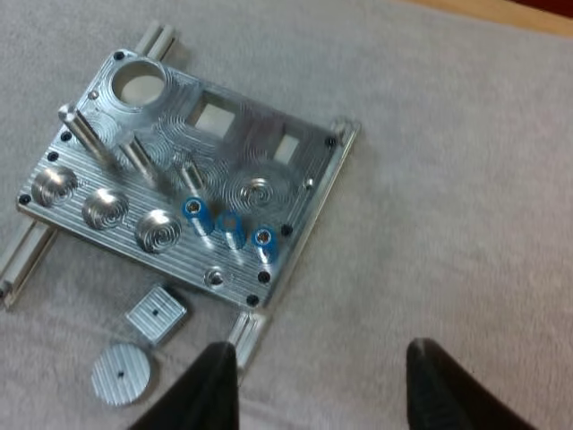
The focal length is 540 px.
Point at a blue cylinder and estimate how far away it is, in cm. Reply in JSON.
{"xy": [195, 210], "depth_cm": 44.6}
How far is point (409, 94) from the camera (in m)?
0.583
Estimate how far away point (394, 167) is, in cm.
55.4
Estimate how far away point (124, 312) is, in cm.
51.0
